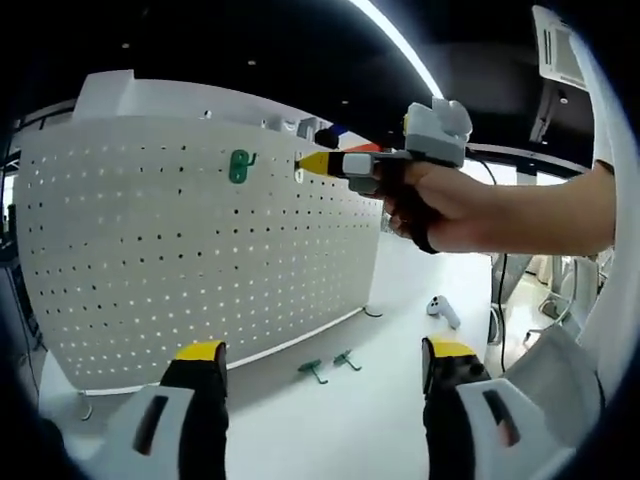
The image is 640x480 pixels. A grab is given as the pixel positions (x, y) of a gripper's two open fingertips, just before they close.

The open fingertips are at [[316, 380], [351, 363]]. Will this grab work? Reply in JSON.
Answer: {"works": false, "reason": "misses"}

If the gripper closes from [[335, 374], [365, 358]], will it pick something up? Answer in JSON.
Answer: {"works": false, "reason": "misses"}

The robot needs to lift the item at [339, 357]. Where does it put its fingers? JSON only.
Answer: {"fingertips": [[326, 365], [357, 352]]}

